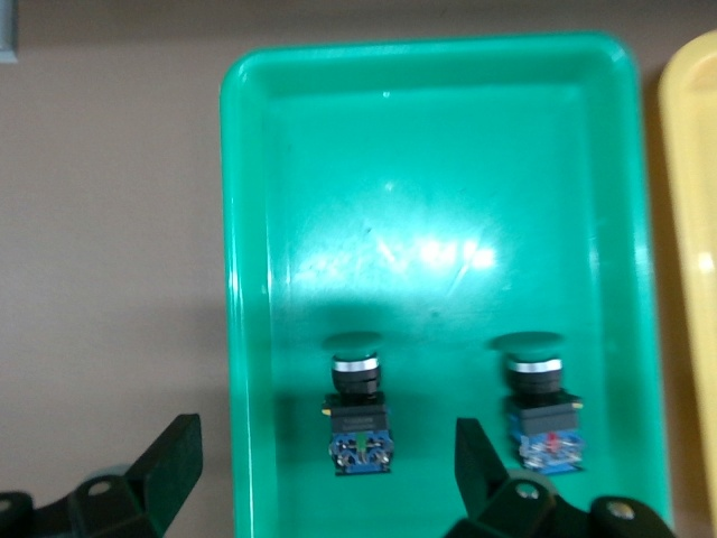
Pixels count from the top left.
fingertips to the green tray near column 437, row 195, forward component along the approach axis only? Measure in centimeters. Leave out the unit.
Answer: 13.1
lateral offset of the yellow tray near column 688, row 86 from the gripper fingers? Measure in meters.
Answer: 0.208 right
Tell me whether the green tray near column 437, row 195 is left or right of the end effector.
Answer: right
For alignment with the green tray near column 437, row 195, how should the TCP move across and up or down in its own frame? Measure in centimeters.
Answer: 6.2 right and 9.4 up
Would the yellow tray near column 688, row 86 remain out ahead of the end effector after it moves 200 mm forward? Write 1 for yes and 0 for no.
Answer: 0
